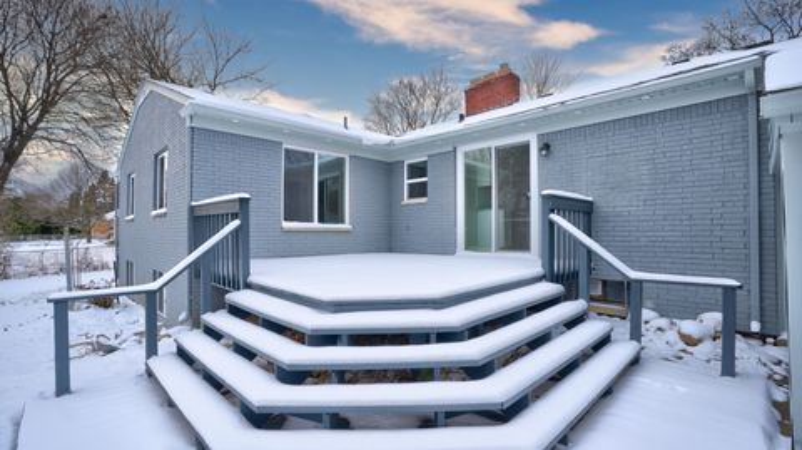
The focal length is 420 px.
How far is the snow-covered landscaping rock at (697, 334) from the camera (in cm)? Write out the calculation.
Opposite edges: (677, 332), (713, 332)
Real size ≈ 40.0 cm
Size in pixels = 713 − 677 = 36 px
Distance = focal length × real size ÷ size in pixels = 420 × 40.0 ÷ 36 = 466.7 cm
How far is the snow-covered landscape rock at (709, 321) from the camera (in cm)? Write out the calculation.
Opposite edges: (696, 319), (723, 319)
Real size ≈ 31.2 cm
Size in pixels = 723 − 696 = 27 px
Distance = focal length × real size ÷ size in pixels = 420 × 31.2 ÷ 27 = 485.3 cm
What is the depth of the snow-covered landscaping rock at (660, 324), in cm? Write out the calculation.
Opposite edges: (647, 324), (672, 326)
Real size ≈ 30.1 cm
Size in pixels = √((672 − 647)² + (326 − 324)²) = 25 px
Distance = focal length × real size ÷ size in pixels = 420 × 30.1 ÷ 25 = 505.7 cm
